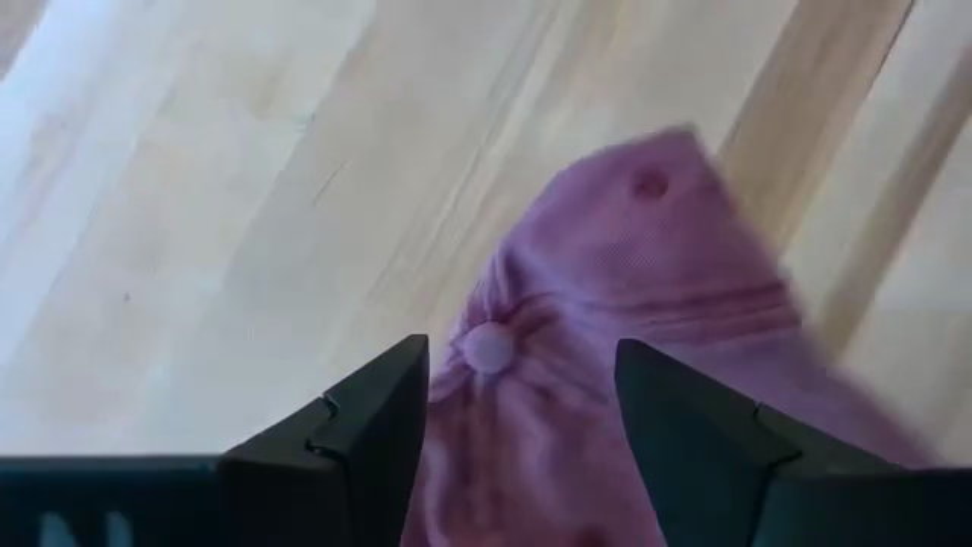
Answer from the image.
Direction to move the hat at pixel (x=605, y=290) so it's aligned with the gripper (right/left, image frame)?
A: right
B: left

B

fingertips to the right of the small round button at pixel (x=488, y=344)?
A: Yes
B: No

A

i'm wondering: would 2.5 centimetres forward leave the fingertips short of the hat at pixel (x=605, y=290)?
A: Yes
B: No

A

